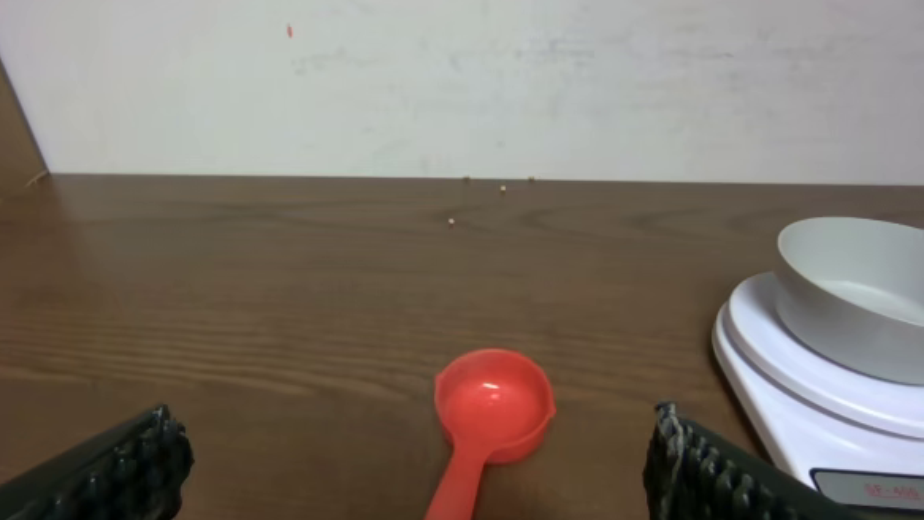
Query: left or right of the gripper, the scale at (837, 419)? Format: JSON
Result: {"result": "right"}
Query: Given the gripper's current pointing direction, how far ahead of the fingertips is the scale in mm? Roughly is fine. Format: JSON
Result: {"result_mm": 134}
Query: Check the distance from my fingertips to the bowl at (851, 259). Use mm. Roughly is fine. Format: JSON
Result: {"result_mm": 370}
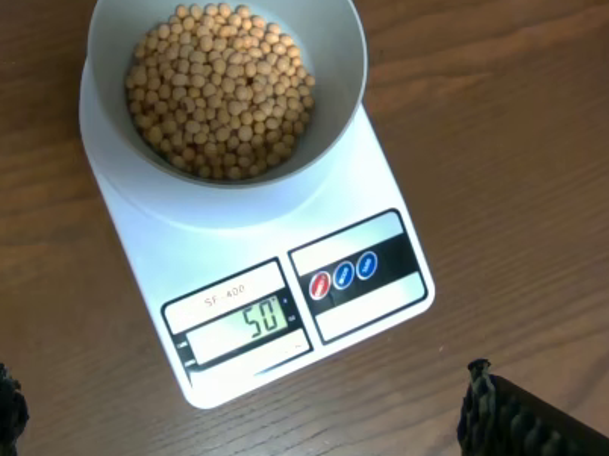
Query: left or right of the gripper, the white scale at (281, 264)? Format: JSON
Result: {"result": "right"}
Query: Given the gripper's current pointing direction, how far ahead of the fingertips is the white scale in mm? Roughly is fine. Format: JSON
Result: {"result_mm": 159}
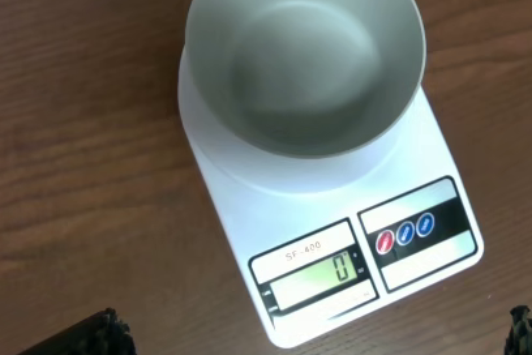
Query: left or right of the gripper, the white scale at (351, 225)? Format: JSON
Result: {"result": "right"}
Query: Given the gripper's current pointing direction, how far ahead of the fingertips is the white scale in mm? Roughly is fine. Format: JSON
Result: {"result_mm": 158}
